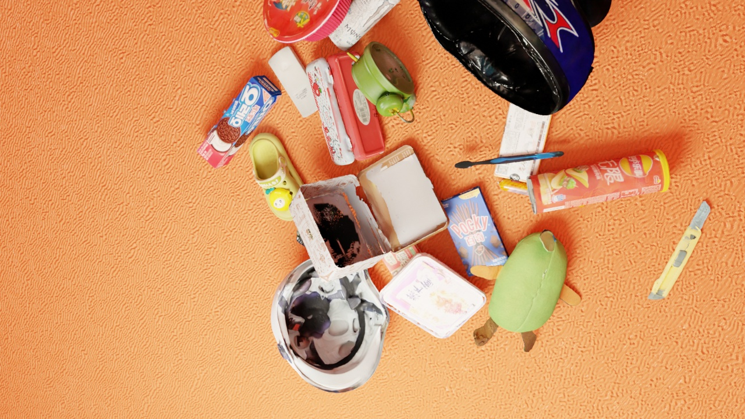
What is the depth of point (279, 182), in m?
1.040
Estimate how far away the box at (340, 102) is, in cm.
101.4
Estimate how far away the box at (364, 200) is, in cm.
101.0
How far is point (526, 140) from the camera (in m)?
0.939
